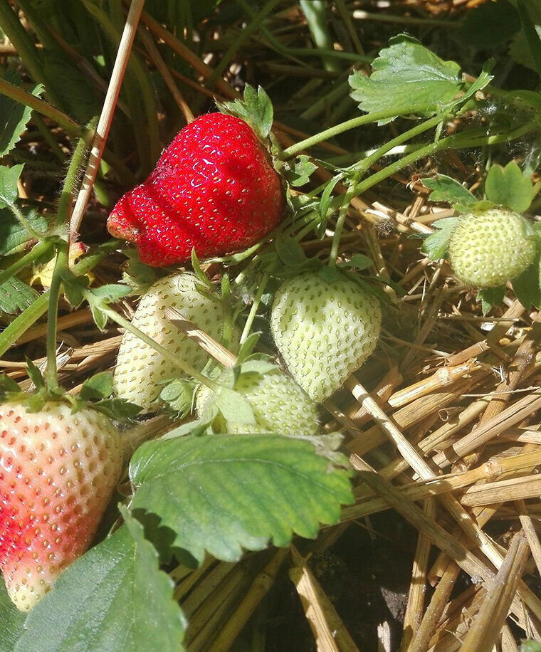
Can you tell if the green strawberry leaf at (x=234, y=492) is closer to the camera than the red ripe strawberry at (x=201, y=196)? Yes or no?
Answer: yes
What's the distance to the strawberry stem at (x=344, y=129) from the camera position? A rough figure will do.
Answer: Somewhere near 26 centimeters.
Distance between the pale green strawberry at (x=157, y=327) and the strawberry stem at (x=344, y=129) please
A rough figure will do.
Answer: About 7 centimeters.
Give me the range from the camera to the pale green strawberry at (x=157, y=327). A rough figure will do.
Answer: Roughly 26 centimeters.
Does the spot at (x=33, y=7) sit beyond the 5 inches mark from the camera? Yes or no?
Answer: yes
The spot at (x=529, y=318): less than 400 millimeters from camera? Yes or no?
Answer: yes
